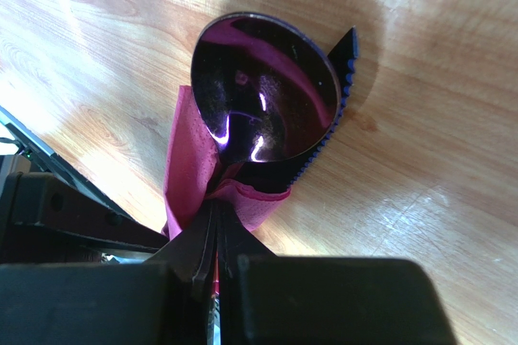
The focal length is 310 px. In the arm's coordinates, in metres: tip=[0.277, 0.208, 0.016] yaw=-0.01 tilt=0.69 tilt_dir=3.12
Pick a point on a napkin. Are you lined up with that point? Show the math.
Napkin: at (193, 162)
Where the gripper would land if lowered straight down: (228, 195)
Offset right in the picture ≈ -0.004 m
Offset up in the picture ≈ 0.036 m
Picture right, in the arm's axes = (cos(yaw), sin(yaw)) = (cos(-0.01), sin(-0.01)) = (1.000, -0.010)
Picture up, in the arm's axes = (-sin(yaw), cos(yaw)) = (0.010, 1.000)
Move = offset right * picture right + offset up * picture up = -0.004 * (1.000, -0.010) + 0.036 * (0.010, 1.000) = (-0.004, 0.036) m
Target = tip + move = (0.277, 0.208) + (-0.004, 0.036) = (0.273, 0.244) m
Distance to move = sqrt((-0.004)^2 + 0.036^2) = 0.036 m
Lined up (within 0.02 m)? 0.036 >= 0.02, so no
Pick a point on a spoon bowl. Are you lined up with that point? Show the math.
Spoon bowl: at (264, 86)
Where the gripper would land if lowered straight down: (228, 195)
Offset right in the picture ≈ 0.020 m
Offset up in the picture ≈ 0.078 m
Picture right, in the arm's axes = (cos(yaw), sin(yaw)) = (cos(-0.01), sin(-0.01)) = (1.000, -0.010)
Picture up, in the arm's axes = (-sin(yaw), cos(yaw)) = (0.010, 1.000)
Move = offset right * picture right + offset up * picture up = 0.020 * (1.000, -0.010) + 0.078 * (0.010, 1.000) = (0.021, 0.078) m
Target = tip + move = (0.277, 0.208) + (0.021, 0.078) = (0.298, 0.286) m
Distance to move = sqrt(0.021^2 + 0.078^2) = 0.081 m
Lined up (within 0.02 m)? 0.081 >= 0.02, so no
